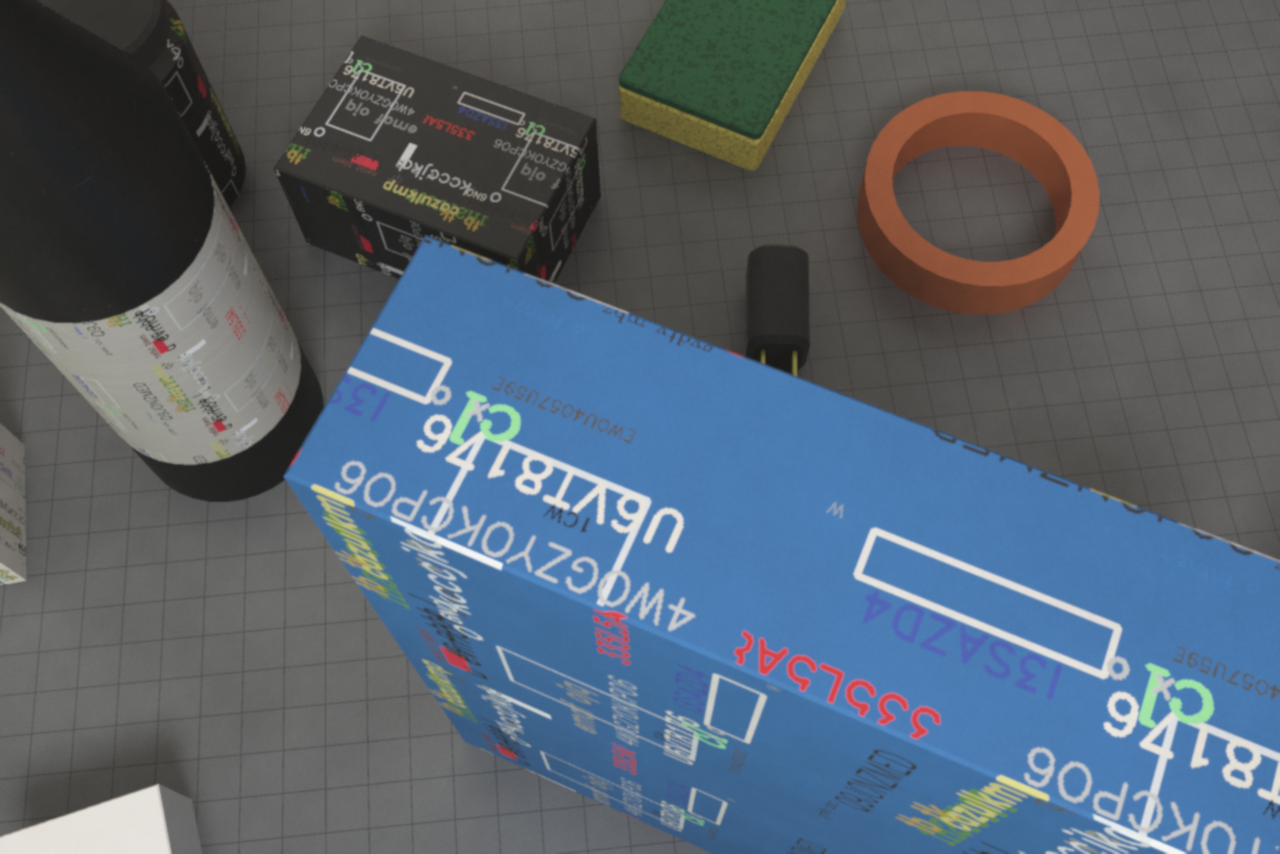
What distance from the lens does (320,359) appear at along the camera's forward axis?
1.819ft

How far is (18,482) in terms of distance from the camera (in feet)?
1.722

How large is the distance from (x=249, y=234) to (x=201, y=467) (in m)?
0.131

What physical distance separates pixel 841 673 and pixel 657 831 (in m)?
0.267

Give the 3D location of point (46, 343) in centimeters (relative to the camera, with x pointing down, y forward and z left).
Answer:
(-2.6, 41.0, 18.5)

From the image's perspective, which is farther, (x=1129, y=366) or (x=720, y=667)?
(x=1129, y=366)

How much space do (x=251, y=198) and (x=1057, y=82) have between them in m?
0.373

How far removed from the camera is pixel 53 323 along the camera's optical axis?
39.2 cm

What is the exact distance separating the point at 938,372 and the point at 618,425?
1.073 ft

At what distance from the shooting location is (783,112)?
0.592 meters

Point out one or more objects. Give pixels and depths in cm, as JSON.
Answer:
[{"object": "charger", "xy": [778, 307], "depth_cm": 52.6}, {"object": "box", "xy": [439, 166], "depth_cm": 52.5}]

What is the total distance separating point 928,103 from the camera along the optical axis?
22.70 inches

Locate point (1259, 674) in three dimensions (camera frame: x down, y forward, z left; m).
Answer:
(0.043, 0.230, -0.108)

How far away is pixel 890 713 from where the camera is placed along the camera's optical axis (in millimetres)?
227

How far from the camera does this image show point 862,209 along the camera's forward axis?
0.568m

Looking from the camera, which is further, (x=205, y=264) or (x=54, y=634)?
(x=54, y=634)

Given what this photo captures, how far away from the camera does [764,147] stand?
585 mm

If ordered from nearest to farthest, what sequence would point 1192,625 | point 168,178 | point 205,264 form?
1. point 1192,625
2. point 168,178
3. point 205,264
